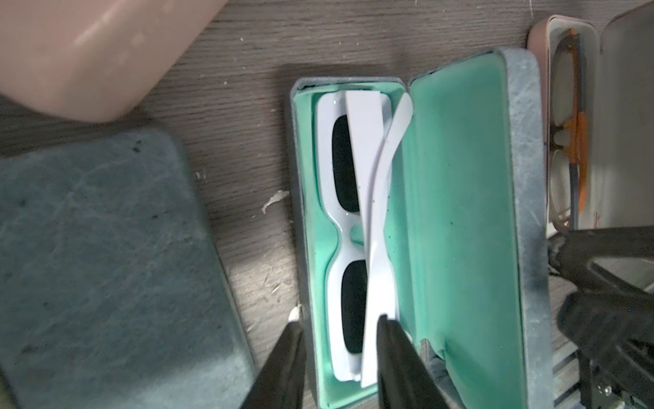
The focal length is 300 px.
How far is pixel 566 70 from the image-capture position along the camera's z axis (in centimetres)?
21.4

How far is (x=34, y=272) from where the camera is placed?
0.302ft

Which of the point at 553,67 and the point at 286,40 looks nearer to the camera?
the point at 286,40

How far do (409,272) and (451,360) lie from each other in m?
0.046

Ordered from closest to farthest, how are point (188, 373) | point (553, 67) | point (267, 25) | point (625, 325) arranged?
point (625, 325), point (188, 373), point (267, 25), point (553, 67)

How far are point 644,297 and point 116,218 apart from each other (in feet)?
0.521

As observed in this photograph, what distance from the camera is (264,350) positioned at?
16.1cm

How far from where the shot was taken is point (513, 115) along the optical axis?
0.095 m

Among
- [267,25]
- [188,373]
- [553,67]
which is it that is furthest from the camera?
[553,67]

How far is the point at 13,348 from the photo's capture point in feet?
0.306

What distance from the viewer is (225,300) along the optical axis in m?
0.116

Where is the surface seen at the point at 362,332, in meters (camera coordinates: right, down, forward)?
(0.017, 0.053, 0.141)

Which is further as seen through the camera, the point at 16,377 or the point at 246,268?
the point at 246,268

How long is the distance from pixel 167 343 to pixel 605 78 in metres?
0.326

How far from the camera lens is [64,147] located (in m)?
0.091

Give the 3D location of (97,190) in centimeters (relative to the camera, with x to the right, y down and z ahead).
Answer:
(-7.2, -0.5, 9.5)

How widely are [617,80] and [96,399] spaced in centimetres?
34.6

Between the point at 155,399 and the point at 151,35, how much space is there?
0.110 meters

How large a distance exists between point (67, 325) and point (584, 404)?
394 millimetres

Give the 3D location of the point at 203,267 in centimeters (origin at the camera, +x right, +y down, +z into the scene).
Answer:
(-4.4, 2.1, 11.1)

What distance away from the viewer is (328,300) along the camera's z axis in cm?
13.7

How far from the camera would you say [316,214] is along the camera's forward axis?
13.3 cm

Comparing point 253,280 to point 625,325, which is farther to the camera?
point 253,280
